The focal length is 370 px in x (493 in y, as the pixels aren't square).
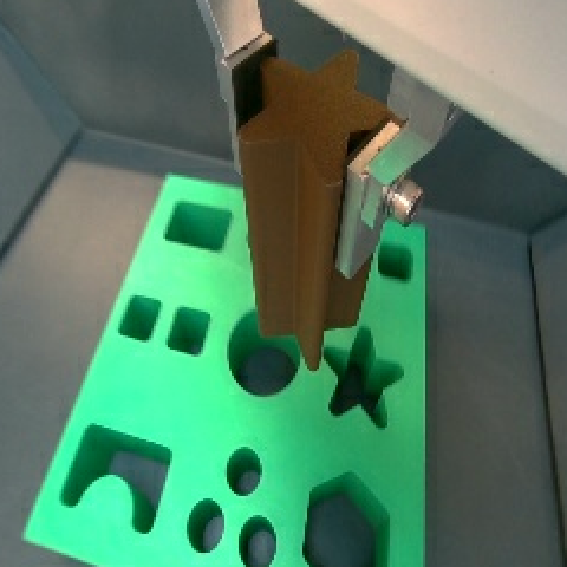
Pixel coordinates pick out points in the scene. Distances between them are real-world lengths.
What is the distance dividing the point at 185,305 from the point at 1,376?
17.2cm

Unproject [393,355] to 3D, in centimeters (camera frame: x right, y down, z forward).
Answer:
(7.6, 3.7, 25.6)

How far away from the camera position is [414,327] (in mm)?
265

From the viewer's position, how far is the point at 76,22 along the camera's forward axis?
350 millimetres

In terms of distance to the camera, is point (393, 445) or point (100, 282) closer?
point (393, 445)

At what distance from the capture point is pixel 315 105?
0.117 m

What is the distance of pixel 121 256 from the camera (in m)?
0.354

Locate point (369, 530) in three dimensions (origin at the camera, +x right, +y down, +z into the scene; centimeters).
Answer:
(5.9, 12.7, 25.2)

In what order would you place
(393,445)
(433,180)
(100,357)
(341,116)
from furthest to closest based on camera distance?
(433,180) > (100,357) > (393,445) > (341,116)

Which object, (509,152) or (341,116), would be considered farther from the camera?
(509,152)

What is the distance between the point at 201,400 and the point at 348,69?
18.0cm

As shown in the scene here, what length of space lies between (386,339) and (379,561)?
0.348 feet

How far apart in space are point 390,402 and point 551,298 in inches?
7.13

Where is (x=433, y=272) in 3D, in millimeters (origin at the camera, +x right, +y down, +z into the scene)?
(140, -7, 344)

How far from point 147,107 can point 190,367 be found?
247mm

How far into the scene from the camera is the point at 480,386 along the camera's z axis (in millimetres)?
297

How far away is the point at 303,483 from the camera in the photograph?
22.1cm

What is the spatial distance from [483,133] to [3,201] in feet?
1.500

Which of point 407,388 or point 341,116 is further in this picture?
point 407,388

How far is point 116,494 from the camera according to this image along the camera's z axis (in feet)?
0.717

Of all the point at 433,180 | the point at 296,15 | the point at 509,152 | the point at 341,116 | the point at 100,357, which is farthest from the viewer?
the point at 433,180

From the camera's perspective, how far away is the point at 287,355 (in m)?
0.300

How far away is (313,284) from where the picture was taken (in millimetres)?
137
